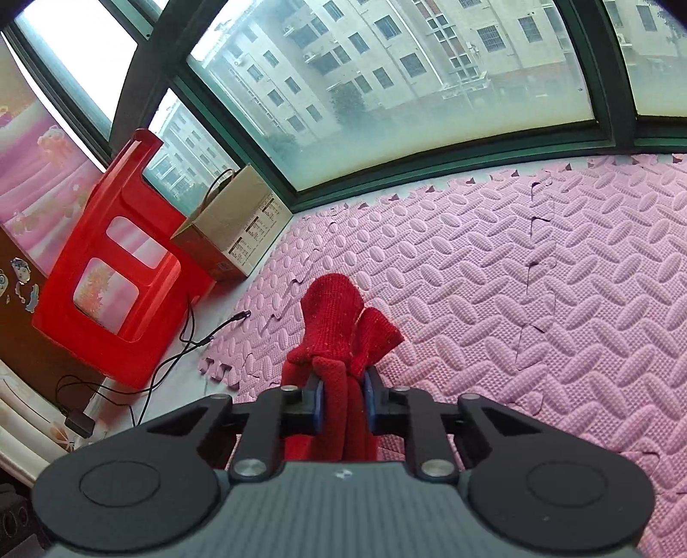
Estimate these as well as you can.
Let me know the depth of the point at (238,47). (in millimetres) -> 389mm
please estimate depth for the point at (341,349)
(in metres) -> 0.13m
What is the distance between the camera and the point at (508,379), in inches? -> 7in
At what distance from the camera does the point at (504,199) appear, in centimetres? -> 28cm
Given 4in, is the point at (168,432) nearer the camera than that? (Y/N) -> Y
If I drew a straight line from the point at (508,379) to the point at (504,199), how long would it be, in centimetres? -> 19cm
